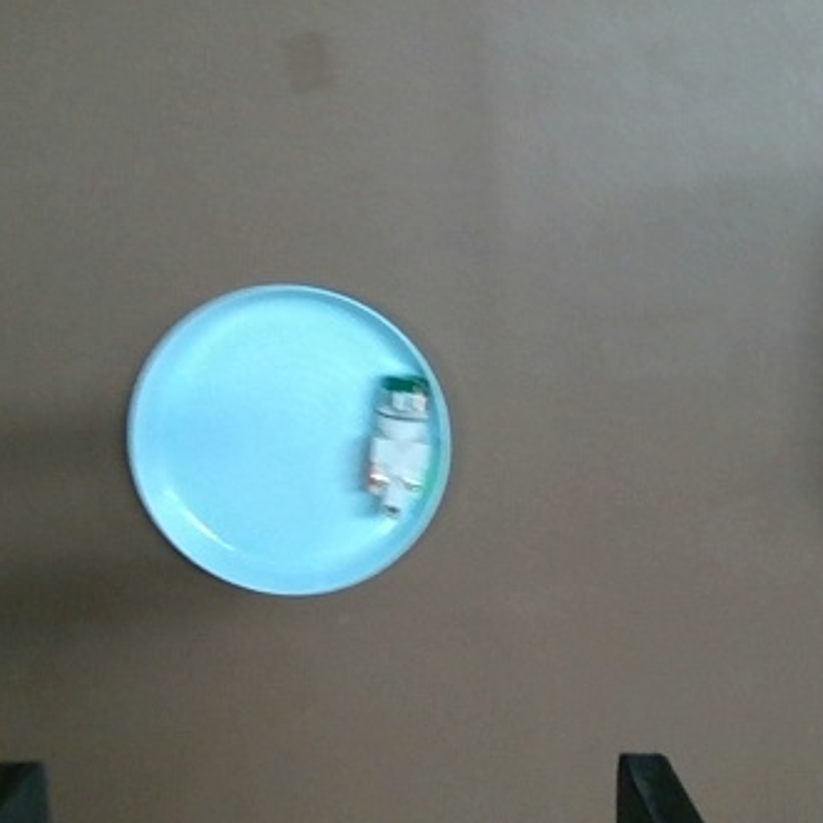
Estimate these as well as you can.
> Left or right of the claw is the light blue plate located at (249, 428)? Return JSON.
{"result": "left"}
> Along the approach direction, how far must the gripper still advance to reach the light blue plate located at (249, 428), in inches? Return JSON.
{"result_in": 16.1}
